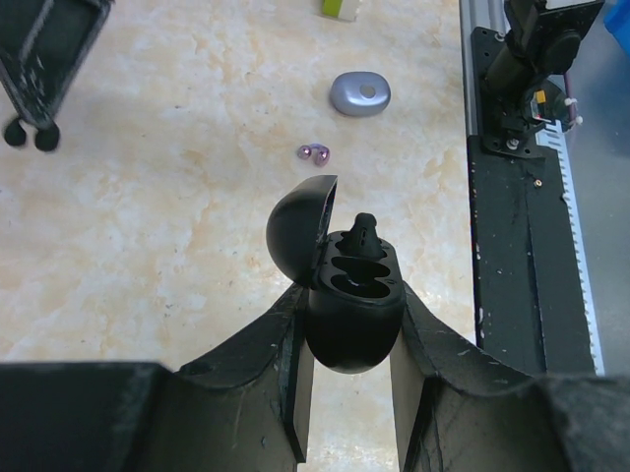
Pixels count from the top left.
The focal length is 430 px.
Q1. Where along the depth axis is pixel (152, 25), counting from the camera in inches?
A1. approximately 17.7 inches

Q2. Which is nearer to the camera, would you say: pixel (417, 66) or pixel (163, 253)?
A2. pixel (163, 253)

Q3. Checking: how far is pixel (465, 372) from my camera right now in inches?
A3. approximately 2.7 inches

